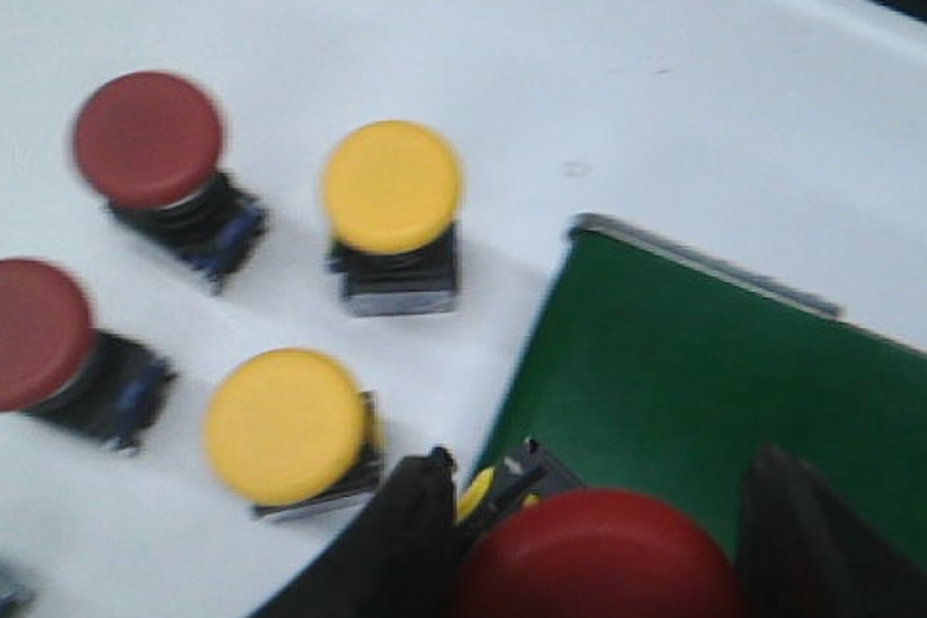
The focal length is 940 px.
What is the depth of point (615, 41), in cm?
36.4
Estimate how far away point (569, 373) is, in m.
0.251
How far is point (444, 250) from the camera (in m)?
0.288
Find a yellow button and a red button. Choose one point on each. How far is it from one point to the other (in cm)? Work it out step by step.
Yellow button: at (390, 183), depth ≈ 25.4 cm
Red button: at (146, 131), depth ≈ 24.9 cm
Offset in the image plane ≈ 6.4 cm
Depth offset = 25.4 - 24.9 = 0.5 cm
Straight-line distance = √(offset in the image plane² + depth offset²) = √(6.4² + 0.5²) = 6.4 cm
